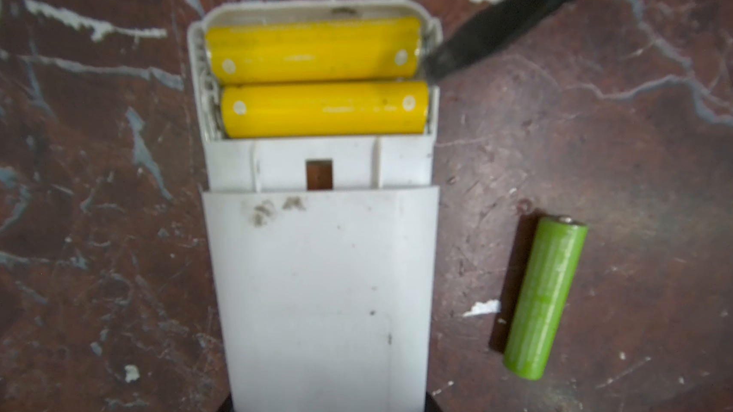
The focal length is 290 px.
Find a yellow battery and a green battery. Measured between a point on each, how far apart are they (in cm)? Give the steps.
Yellow battery: pixel (349, 107), depth ~ 6.2 cm
Green battery: pixel (559, 233), depth ~ 7.3 cm
Offset across the image ~ 5.8 cm
Depth offset = 7.3 - 6.2 = 1.1 cm
Total distance = sqrt(offset across the image**2 + depth offset**2) = sqrt(5.8**2 + 1.1**2) = 5.9 cm
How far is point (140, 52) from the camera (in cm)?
7.0
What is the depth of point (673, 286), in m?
0.086
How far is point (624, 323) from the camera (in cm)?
9.0
